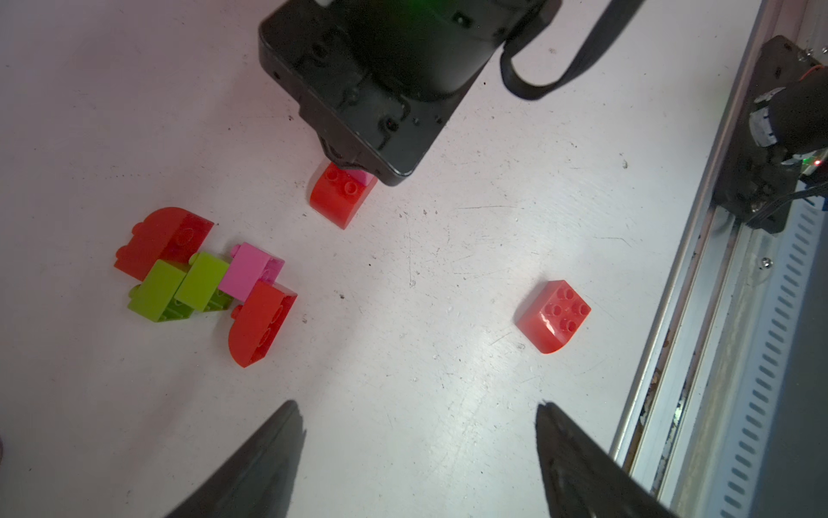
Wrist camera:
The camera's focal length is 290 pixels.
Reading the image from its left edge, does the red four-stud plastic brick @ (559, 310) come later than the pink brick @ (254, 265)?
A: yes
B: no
A
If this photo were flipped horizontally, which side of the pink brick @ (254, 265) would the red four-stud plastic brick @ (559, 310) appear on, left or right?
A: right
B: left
B
